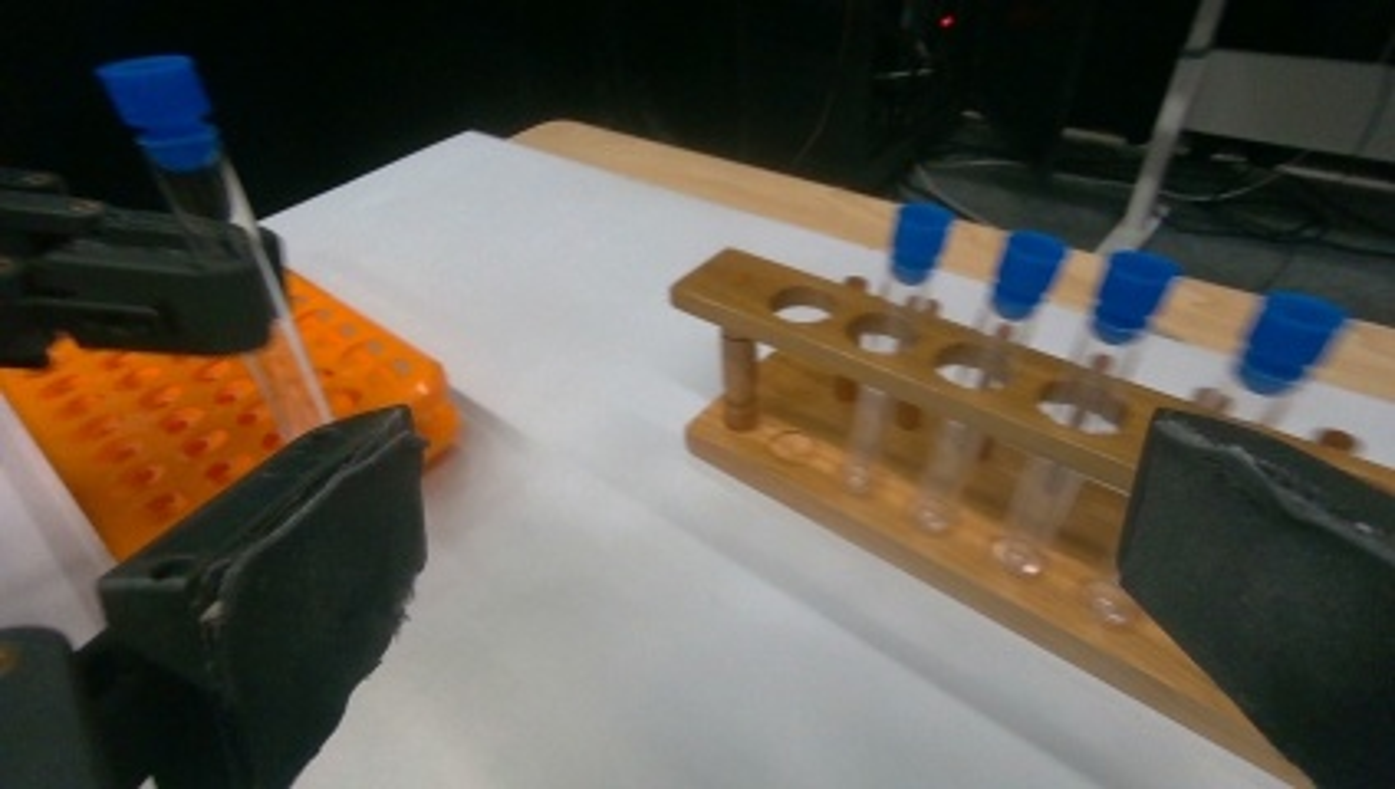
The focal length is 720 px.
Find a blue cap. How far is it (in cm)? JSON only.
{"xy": [1140, 271], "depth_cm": 17.0}
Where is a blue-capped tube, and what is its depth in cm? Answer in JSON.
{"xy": [1034, 254], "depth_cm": 18.0}
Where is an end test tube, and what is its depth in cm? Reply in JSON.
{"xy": [152, 83], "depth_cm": 14.3}
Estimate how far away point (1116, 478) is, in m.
0.18
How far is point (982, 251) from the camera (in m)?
0.46
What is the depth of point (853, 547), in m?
0.27
